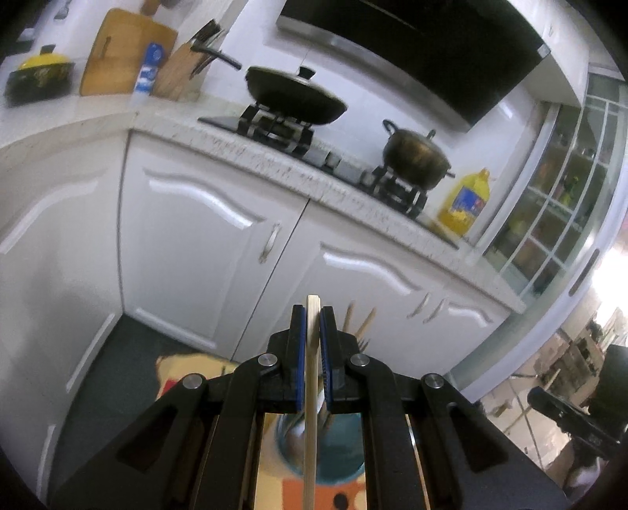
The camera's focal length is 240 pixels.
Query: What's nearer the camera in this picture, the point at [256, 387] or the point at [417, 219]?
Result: point at [256, 387]
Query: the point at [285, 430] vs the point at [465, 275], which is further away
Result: point at [465, 275]
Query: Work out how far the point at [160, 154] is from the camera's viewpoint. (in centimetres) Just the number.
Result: 41.8
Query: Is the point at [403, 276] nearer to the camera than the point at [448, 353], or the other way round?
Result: point at [403, 276]
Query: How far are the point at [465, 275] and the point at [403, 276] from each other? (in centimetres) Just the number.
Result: 18.6
